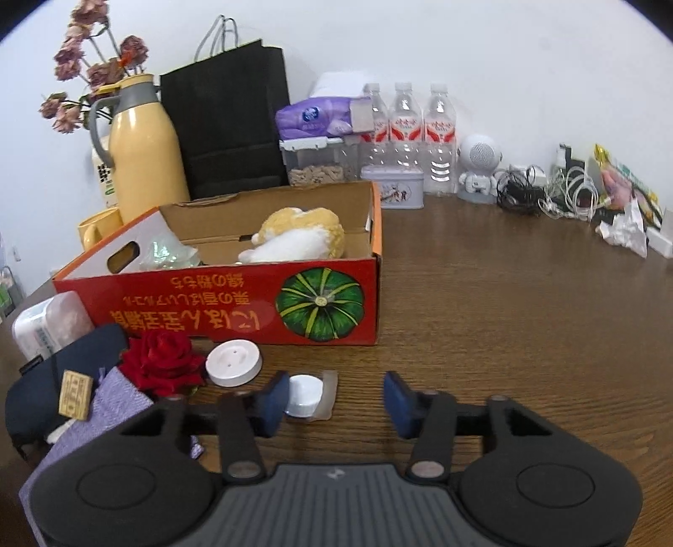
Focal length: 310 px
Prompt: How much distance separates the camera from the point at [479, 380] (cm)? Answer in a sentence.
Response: Along the camera's viewing axis, the point at [479, 380] is 18.9 centimeters out.

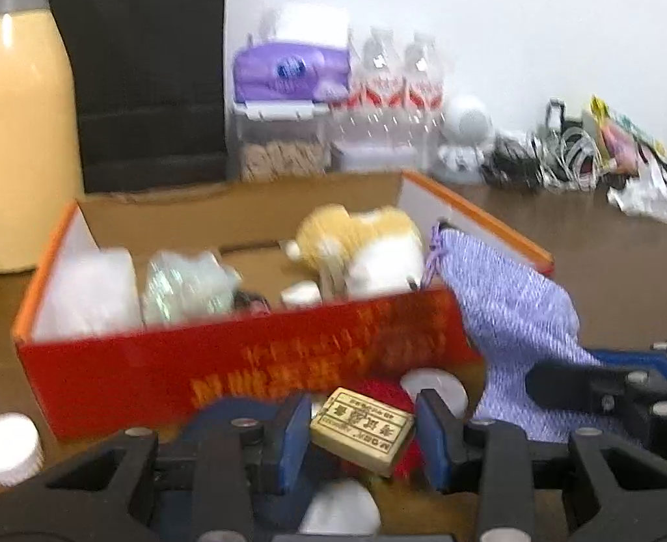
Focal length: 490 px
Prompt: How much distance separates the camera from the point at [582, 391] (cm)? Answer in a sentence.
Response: Along the camera's viewing axis, the point at [582, 391] is 15.8 centimeters out.

